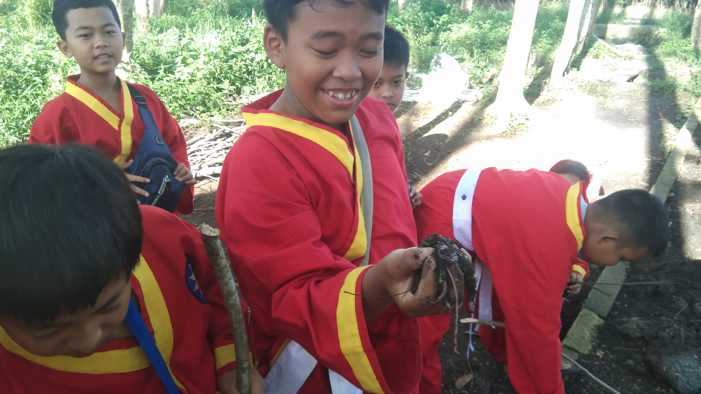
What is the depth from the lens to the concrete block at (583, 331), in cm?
285.5
